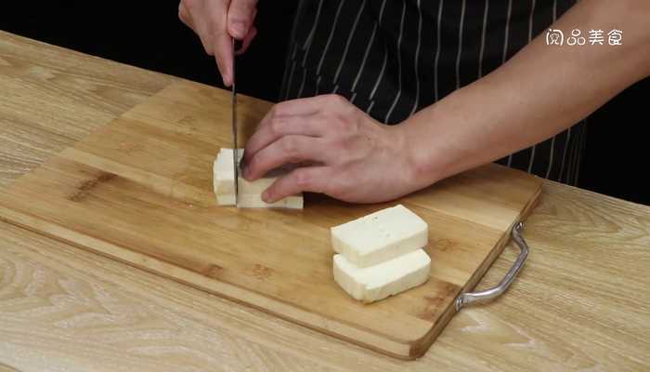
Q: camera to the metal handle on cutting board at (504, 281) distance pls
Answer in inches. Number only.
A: 53.1
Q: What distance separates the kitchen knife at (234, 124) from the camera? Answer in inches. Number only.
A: 56.8
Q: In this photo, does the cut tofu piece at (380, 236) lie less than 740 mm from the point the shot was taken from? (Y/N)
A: N
